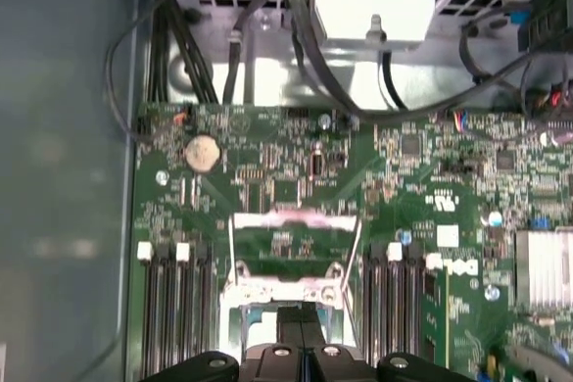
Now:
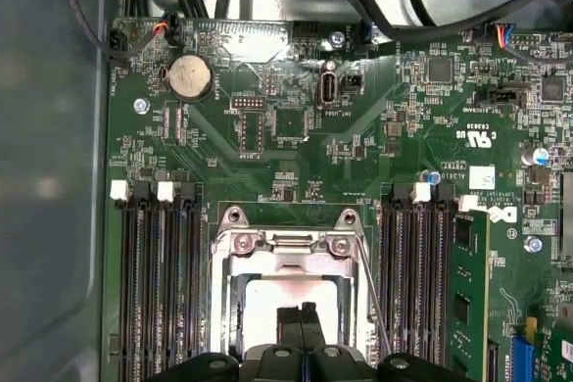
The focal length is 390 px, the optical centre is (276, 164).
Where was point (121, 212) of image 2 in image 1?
[145, 268]
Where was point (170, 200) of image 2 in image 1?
[186, 259]
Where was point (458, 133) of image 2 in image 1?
[427, 198]
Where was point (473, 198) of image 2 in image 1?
[437, 256]
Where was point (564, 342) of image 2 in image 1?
[515, 379]
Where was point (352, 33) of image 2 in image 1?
[337, 116]
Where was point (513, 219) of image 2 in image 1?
[475, 271]
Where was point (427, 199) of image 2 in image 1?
[399, 258]
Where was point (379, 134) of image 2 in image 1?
[360, 200]
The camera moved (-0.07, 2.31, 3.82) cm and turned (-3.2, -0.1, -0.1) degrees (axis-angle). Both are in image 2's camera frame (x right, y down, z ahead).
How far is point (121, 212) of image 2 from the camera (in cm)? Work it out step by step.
In image 1: (145, 268)
Lens distortion: small
With the camera's turn undone = (145, 268) rotated by (3.2, 0.1, 0.1) degrees = (147, 245)
Disparity in y = 245 - 212 = 33 px
Pixels from centre = 245 - 164 = 81 px
Depth = (focal length * move down - pixels from centre * move ahead) / disparity = (390 * 2.31 - 81 * 3.82) / 33 = (900.9 - 309.42) / 33 = 591.48 / 33 = 17.9 cm
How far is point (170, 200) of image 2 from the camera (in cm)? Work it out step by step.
In image 1: (186, 259)
Lens distortion: small
With the camera's turn undone = (186, 259) rotated by (3.2, 0.1, 0.1) degrees = (188, 236)
Disparity in y = 236 - 200 = 36 px
Pixels from centre = 236 - 164 = 72 px
Depth = (focal length * move down - pixels from centre * move ahead) / disparity = (390 * 2.31 - 72 * 3.82) / 36 = (900.9 - 275.04) / 36 = 625.86 / 36 = 17.4 cm
